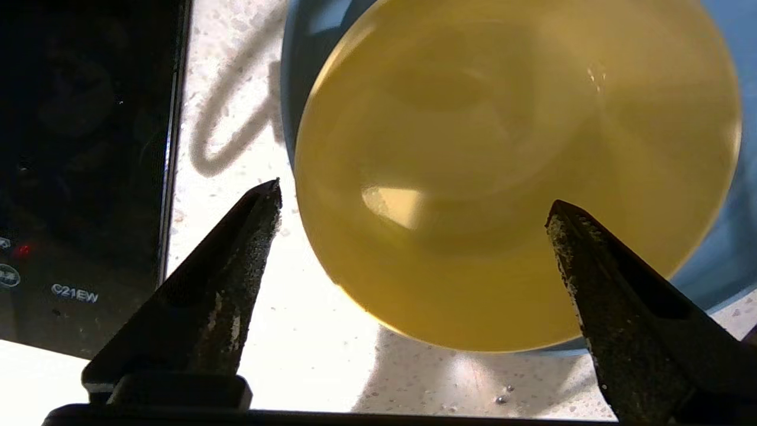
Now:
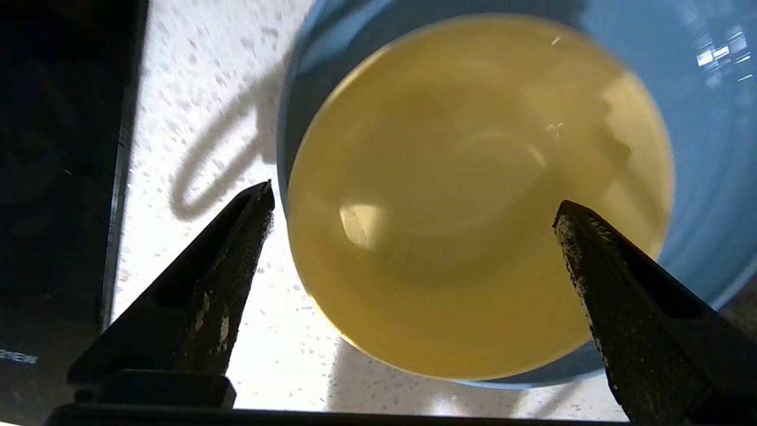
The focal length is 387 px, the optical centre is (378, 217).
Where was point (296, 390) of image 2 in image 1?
[351, 338]
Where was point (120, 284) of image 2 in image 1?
[176, 225]
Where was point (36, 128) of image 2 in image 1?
[88, 53]
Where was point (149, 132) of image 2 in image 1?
[203, 58]
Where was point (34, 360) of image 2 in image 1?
[96, 297]
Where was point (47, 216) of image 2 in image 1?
[101, 151]
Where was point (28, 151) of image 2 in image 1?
[81, 79]
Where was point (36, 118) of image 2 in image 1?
[87, 42]
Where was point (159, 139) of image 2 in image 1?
[215, 66]
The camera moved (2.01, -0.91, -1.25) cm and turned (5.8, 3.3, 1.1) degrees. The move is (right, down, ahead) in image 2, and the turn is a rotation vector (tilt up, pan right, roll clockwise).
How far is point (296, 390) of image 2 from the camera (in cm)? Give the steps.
In image 1: (351, 338)
Lens distortion: small
Corrected for the turn = (351, 338) rotated by (-5.8, -3.3, -1.1) degrees = (330, 384)
Parallax in x = 330 − 296 = 34 px
Pixels from centre = 330 − 378 = -48 px
Depth = (focal length × move right − pixels from centre × move ahead) / parallax = (387 × 2.01 − (-48) × (-1.25)) / 34 = (777.87 − 60) / 34 = 717.87 / 34 = 21.1 cm
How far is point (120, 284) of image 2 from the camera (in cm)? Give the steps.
In image 1: (176, 225)
Lens distortion: small
Corrected for the turn = (176, 225) rotated by (-5.8, -3.3, -1.1) degrees = (146, 270)
Parallax in x = 146 − 120 = 26 px
Pixels from centre = 146 − 378 = -232 px
Depth = (focal length × move right − pixels from centre × move ahead) / parallax = (387 × 2.01 − (-232) × (-1.25)) / 26 = (777.87 − 290) / 26 = 487.87 / 26 = 18.8 cm
